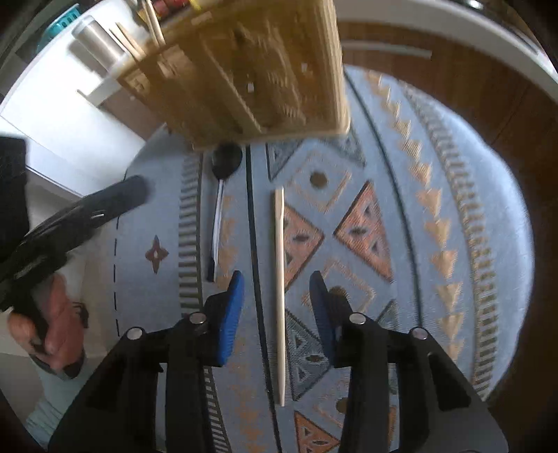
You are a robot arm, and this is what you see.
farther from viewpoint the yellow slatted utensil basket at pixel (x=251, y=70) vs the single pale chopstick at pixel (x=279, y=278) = the single pale chopstick
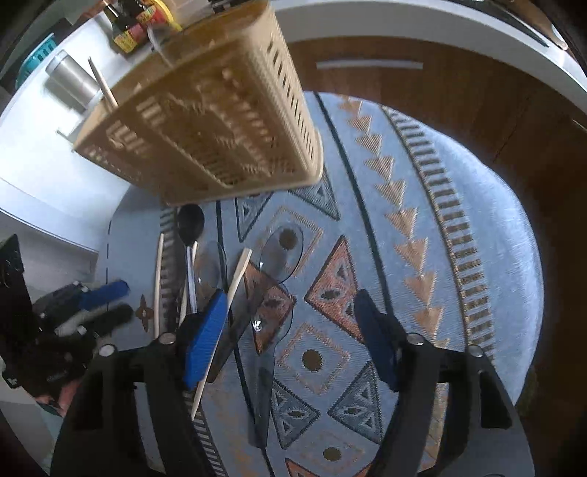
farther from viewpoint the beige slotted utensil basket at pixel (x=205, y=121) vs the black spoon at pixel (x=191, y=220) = the black spoon
